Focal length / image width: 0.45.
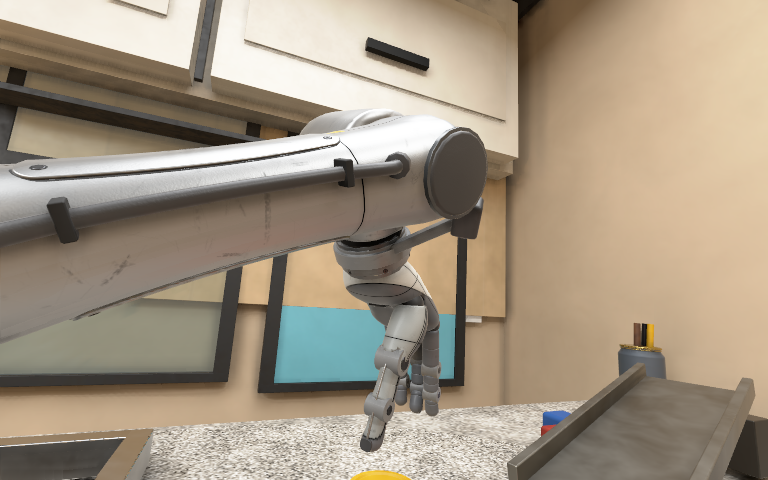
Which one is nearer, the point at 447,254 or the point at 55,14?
the point at 55,14

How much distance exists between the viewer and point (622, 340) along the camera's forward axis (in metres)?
1.201

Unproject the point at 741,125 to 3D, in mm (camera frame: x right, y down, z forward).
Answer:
(978, -313, 979)

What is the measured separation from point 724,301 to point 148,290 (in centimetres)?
131.5

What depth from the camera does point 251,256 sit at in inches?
5.86

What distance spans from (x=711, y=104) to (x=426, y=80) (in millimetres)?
910

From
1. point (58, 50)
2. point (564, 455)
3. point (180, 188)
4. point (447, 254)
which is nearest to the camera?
point (180, 188)

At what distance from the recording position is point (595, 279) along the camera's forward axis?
1.318 meters

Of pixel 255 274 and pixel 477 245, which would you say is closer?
pixel 255 274

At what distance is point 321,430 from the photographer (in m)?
0.643

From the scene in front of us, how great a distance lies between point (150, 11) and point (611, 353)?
72.38 inches

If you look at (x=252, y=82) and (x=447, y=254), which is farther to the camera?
(x=447, y=254)

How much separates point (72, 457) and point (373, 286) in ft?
1.482

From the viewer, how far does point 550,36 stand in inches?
65.98

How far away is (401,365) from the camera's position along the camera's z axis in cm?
28.7

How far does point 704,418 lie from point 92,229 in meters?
0.657

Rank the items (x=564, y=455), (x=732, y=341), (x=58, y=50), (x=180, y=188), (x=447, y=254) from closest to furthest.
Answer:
(x=180, y=188) < (x=564, y=455) < (x=732, y=341) < (x=58, y=50) < (x=447, y=254)

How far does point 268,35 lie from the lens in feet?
3.939

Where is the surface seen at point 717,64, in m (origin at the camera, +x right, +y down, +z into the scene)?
(0.976, -0.514, 1.048)

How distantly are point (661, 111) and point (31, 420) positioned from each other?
7.048 feet

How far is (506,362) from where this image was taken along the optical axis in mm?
1678

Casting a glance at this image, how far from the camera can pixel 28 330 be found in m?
0.110

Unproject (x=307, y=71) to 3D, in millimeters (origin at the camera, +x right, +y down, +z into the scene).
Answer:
(-267, -589, 1251)
